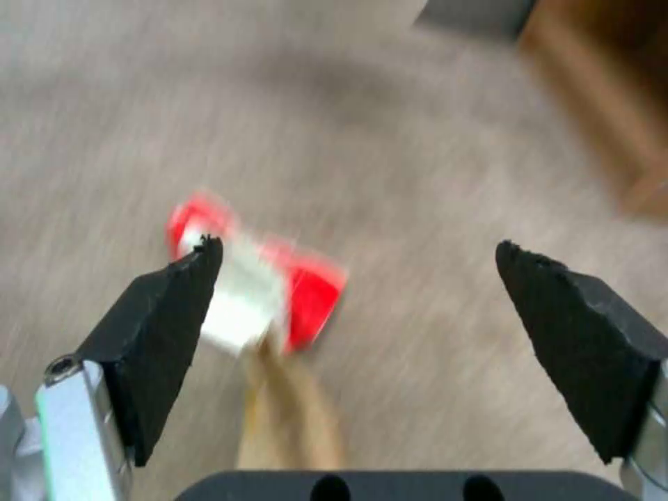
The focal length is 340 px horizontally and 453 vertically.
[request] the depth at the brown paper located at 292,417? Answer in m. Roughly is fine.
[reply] 0.26 meters.
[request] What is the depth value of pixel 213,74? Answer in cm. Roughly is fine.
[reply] Close to 48 centimeters.
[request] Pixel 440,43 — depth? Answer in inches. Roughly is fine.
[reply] 28 inches from the camera.
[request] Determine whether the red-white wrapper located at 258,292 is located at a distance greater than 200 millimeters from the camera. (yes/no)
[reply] Yes
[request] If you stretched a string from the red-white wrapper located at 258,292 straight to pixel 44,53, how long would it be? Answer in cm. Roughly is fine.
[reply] About 39 centimeters.
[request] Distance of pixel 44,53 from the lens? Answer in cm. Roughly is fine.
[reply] 42 centimeters from the camera.
